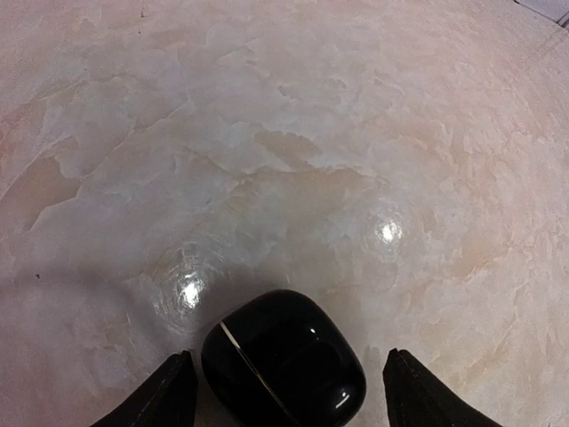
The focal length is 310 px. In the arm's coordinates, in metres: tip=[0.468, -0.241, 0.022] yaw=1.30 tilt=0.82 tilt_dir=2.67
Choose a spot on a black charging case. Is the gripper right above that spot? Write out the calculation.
Black charging case: pixel (281, 366)
Where the gripper would land: (289, 369)
Offset right in the picture ~ -0.005 m
Offset up in the picture ~ 0.002 m
Picture right, in the arm's axes = (cos(yaw), sin(yaw)) = (cos(1.30), sin(1.30)) = (0.267, 0.964)
Picture up, in the arm's axes = (-sin(yaw), cos(yaw)) = (-0.964, 0.267)
Move = offset right * picture right + offset up * picture up = -0.005 * (0.267, 0.964) + 0.002 * (-0.964, 0.267) = (-0.003, -0.004) m
Goal = tip + move = (0.468, -0.241) + (-0.003, -0.004) = (0.465, -0.245) m
Distance to move = sqrt((-0.003)**2 + (-0.004)**2) = 0.005 m
Lined up (within 0.02 m)? 0.005 < 0.02, so yes
